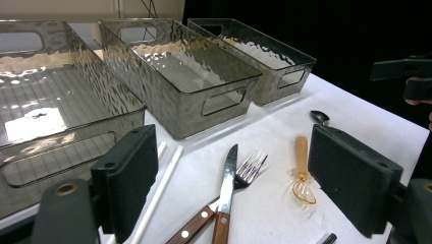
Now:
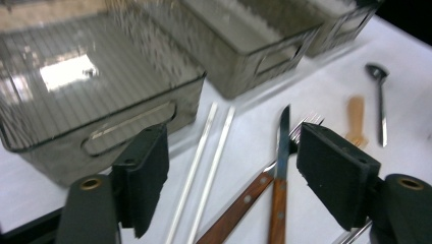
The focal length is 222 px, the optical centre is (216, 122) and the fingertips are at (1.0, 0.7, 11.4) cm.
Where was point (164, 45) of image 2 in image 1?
[114, 88]
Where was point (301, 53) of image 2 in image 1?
[247, 99]
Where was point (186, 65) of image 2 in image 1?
[132, 103]
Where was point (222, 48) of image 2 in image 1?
[168, 90]
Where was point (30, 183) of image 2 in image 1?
out of view
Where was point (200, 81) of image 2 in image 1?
[140, 114]
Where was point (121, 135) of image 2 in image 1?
[55, 165]
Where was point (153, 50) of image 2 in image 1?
[107, 94]
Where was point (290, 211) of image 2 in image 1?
out of view
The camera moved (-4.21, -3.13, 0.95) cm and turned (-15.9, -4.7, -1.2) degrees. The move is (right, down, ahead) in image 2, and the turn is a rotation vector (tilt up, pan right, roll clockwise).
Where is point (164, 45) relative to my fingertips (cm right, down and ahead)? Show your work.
Same point in image 1: (114, 88)
Lens distortion: small
Without the rotation = (114, 88) rotated by (15.9, 4.7, 1.2) degrees = (129, 21)
Disparity in x = 129 - 164 = -35 px
Pixels from centre = 129 - 216 = -87 px
Depth = (focal length * move right - pixels from centre * move ahead) / disparity = (222 * (-4.21) - (-87) * 0.95) / (-35) = (-934.62 - (-82.65)) / (-35) = -851.97 / (-35) = 24.3 cm
Right of the camera = (x - centre x) * depth / focal length = (164 - 216) * 24.3 / 222 = -5.7 cm
Down from the camera = (y - centre y) * depth / focal length = (45 - 122) * 24.3 / 222 = -8.4 cm
Offset = (right, down, depth) - fingertips = (-5.7, -8.4, 24.3) - (1.0, 0.7, 11.4) = (-6.7, -9.1, 12.9) cm
Between the fingers? no
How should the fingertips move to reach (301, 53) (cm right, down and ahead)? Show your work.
Same point in image 1: (247, 99)
Lens distortion: small
Without the rotation = (247, 99) rotated by (15.9, 4.7, 1.2) degrees = (270, 33)
Disparity in x = 270 - 301 = -31 px
Pixels from centre = 270 - 216 = 54 px
Depth = (focal length * move right - pixels from centre * move ahead) / disparity = (222 * (-4.21) - 54 * 0.95) / (-31) = (-934.62 - 51.3) / (-31) = -985.92 / (-31) = 31.8 cm
Right of the camera ~ 12.3 cm
Down from the camera ~ -10.0 cm
Offset = (right, down, depth) - fingertips = (12.3, -10.0, 31.8) - (1.0, 0.7, 11.4) = (11.3, -10.7, 20.4) cm
Between the fingers? no
